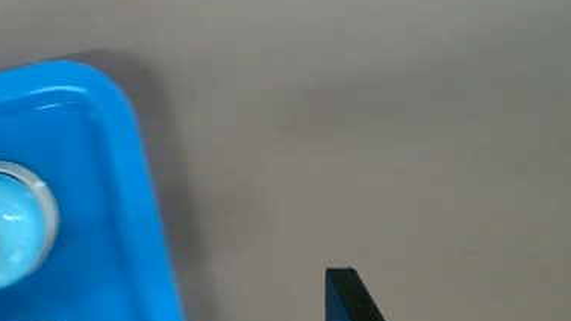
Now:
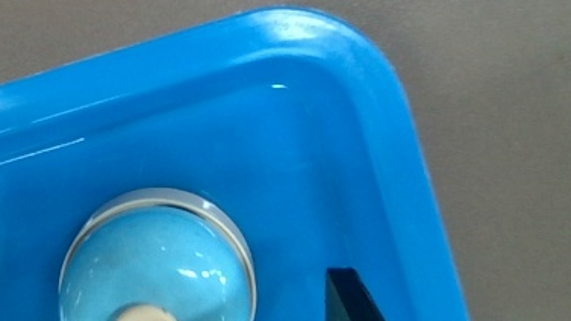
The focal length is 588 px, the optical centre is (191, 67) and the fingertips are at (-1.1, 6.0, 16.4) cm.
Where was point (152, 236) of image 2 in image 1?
out of view
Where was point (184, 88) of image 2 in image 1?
[7, 104]
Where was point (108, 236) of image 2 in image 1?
out of view
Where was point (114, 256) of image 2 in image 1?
out of view
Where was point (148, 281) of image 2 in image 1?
out of view
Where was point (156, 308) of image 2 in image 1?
out of view
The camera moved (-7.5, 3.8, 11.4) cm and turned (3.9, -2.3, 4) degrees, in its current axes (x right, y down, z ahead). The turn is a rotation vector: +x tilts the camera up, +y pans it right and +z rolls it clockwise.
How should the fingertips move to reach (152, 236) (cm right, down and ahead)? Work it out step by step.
Match in image 1: out of view, so can't triangulate
Estimated depth ~ 17.1 cm
Right of the camera = (x - centre x) * depth / focal length = (152 - 191) * 17.1 / 588 = -1.1 cm
Down from the camera = (y - centre y) * depth / focal length = (236 - 67) * 17.1 / 588 = 4.9 cm
From the fingertips = (right, down, depth) - fingertips = (-1.1, 4.9, 17.1) - (-1.1, 6.0, 16.4) = (0.0, -1.1, 0.7) cm
Would the fingertips close on that exact spot? maybe
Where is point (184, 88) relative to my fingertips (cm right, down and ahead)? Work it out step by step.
Match in image 1: (7, 104)
Lens distortion: small
With the camera's turn undone = (7, 104) rotated by (-3.9, 2.3, -4) degrees = (36, 156)
Disparity in x = 36 - 184 = -148 px
Pixels from centre = 36 - 191 = -155 px
Depth = (focal length * move right - pixels from centre * move ahead) / disparity = (588 * (-7.5) - (-155) * 11.4) / (-148) = (-4410 - (-1767)) / (-148) = -2643 / (-148) = 17.9 cm
Right of the camera = (x - centre x) * depth / focal length = (184 - 191) * 17.9 / 588 = -0.2 cm
Down from the camera = (y - centre y) * depth / focal length = (88 - 67) * 17.9 / 588 = 0.6 cm
From the fingertips = (right, down, depth) - fingertips = (-0.2, 0.6, 17.9) - (-1.1, 6.0, 16.4) = (0.9, -5.4, 1.5) cm
Would the fingertips close on that exact spot? no
